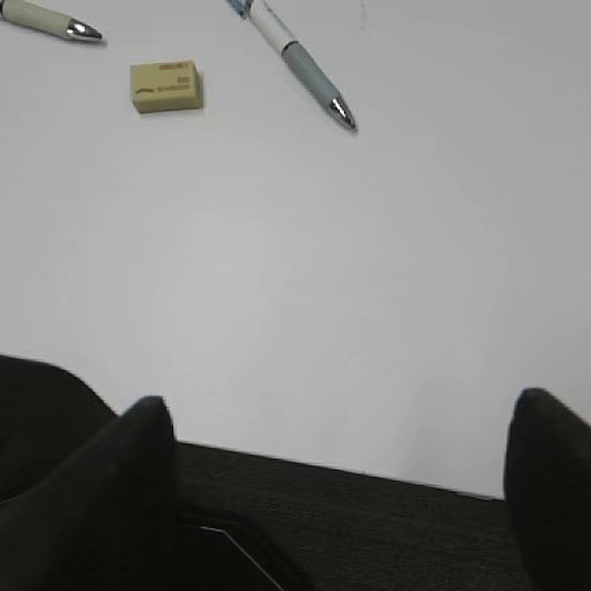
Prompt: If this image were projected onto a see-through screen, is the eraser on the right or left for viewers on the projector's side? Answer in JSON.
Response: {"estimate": "left"}

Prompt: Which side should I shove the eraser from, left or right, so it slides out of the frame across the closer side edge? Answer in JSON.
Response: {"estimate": "right"}

